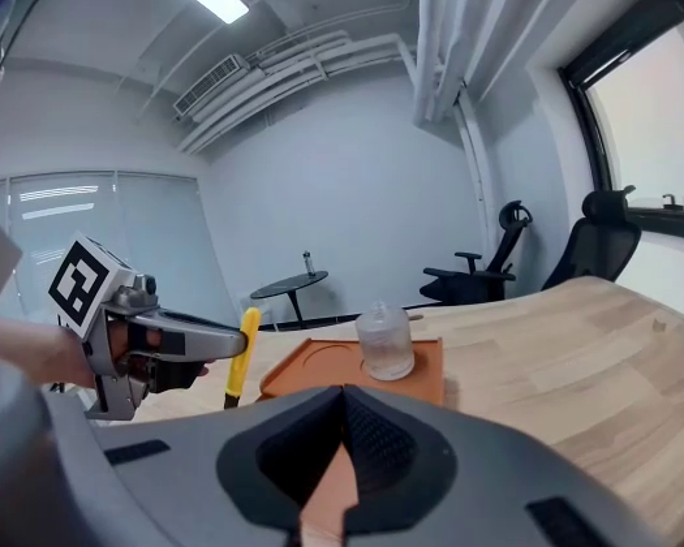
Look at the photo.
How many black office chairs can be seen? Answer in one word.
Two
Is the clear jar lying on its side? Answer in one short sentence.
No, the clear jar is standing upright.
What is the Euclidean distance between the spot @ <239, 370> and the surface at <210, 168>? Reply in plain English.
I'd say 321.0 centimetres.
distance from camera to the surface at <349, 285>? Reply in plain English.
Roughly 221.2 centimetres from the viewpoint.
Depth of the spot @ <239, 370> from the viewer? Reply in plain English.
Roughly 17.0 centimetres from the viewpoint.
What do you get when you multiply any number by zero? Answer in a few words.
Always zero
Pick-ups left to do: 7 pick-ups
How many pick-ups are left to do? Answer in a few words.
7 pick-ups
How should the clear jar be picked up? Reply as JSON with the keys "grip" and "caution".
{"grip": "hold it gently around the sides", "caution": "keep it upright and avoid squeezing too hard"}
